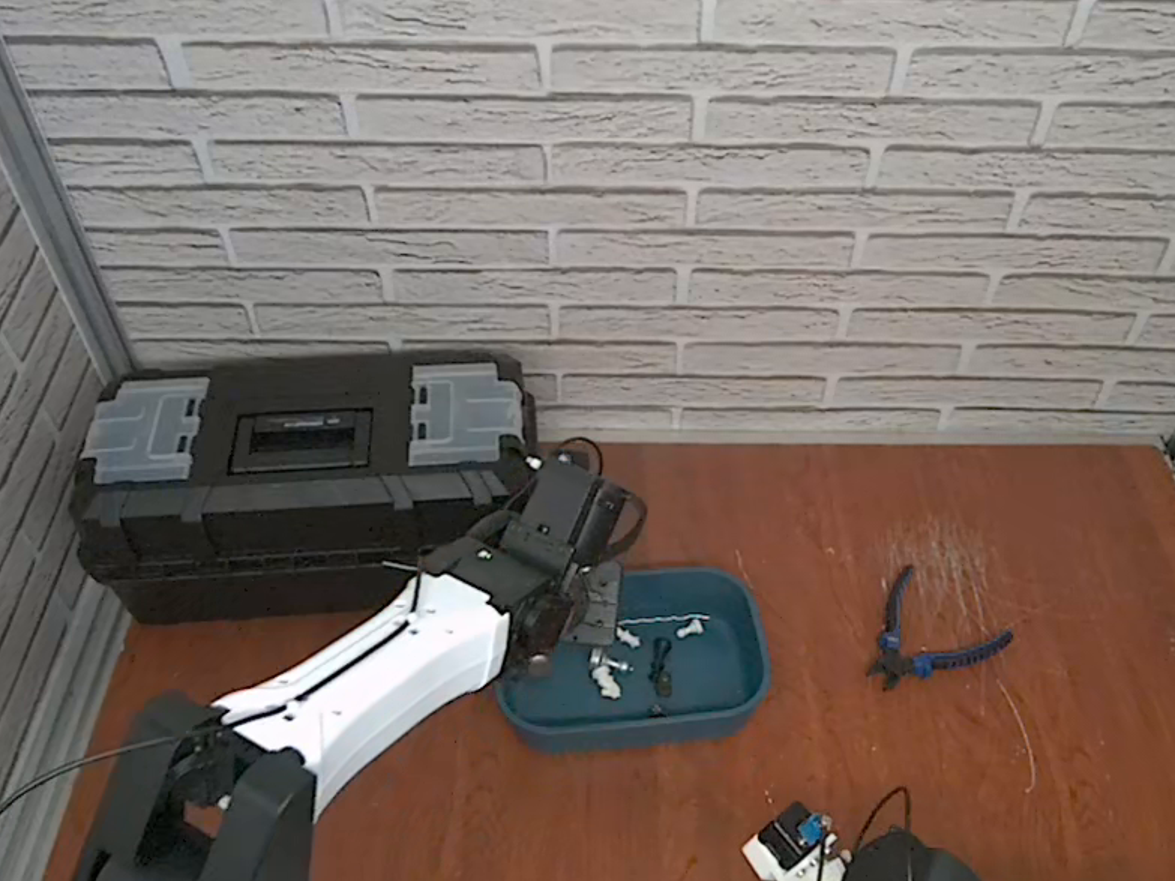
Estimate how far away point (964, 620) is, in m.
1.079
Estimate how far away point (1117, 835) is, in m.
0.940
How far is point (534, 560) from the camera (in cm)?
71.3
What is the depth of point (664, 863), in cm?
91.9
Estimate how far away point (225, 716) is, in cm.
50.7
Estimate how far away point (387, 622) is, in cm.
59.8
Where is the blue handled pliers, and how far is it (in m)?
(892, 664), 1.032 m
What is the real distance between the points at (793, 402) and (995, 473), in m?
0.238
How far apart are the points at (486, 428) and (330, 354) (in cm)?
29.8
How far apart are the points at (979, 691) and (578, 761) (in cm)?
38.4
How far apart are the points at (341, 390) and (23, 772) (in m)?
0.465
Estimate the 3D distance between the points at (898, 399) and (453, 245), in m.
0.525
